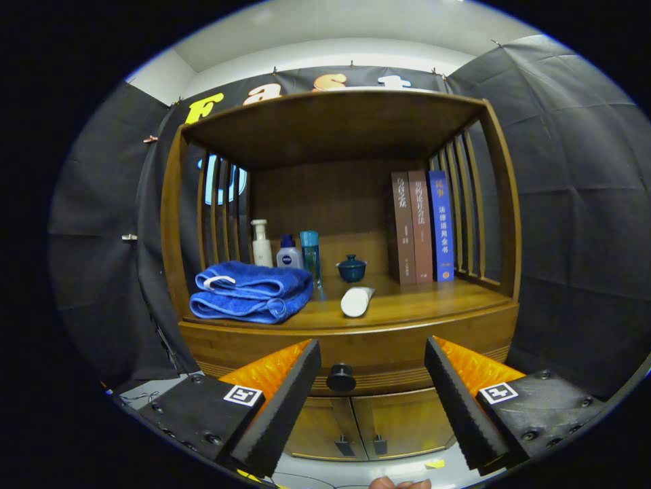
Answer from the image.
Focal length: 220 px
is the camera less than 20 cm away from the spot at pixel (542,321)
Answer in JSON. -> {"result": false}
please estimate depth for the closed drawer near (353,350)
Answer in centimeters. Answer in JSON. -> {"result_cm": 25.3}
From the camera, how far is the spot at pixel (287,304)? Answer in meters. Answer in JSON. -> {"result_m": 0.313}
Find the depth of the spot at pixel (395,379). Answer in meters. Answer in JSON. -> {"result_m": 0.245}
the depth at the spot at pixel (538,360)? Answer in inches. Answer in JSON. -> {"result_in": 17.4}
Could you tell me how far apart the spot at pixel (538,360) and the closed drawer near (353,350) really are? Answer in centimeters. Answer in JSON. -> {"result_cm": 88.5}
